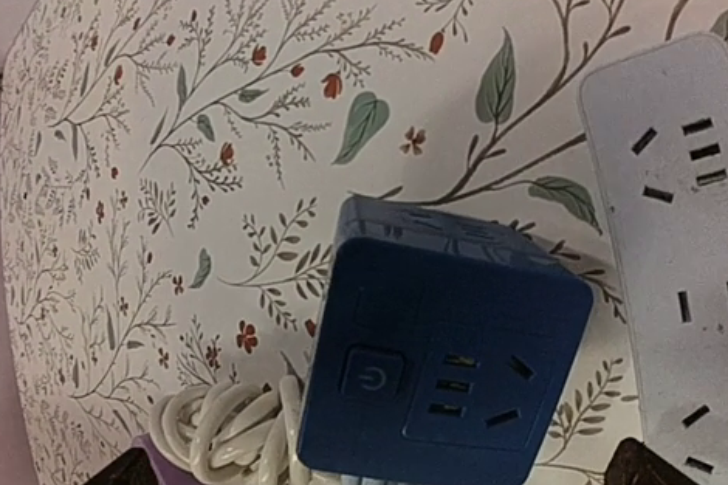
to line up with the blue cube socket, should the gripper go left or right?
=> right
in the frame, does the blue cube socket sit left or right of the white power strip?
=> left
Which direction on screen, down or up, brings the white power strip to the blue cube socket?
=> down
